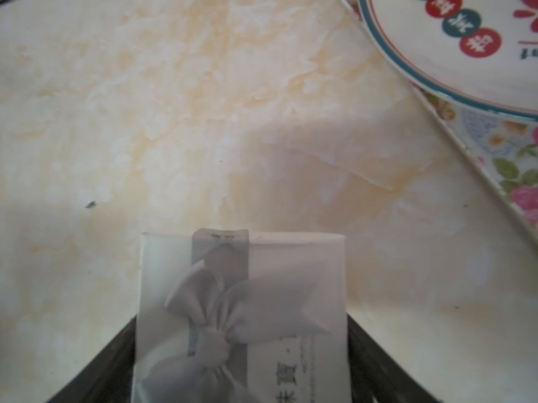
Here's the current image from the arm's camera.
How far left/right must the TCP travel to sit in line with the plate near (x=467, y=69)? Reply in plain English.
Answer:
5.1 inches to the right to line up with the plate near (x=467, y=69).
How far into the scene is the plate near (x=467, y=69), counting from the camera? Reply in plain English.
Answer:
Roughly 5.1 inches.
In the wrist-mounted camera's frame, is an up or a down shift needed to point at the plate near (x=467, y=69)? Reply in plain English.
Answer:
In the picture, up.
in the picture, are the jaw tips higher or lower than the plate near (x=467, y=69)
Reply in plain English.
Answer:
In the picture, the jaw tips appear lower than the plate near (x=467, y=69).
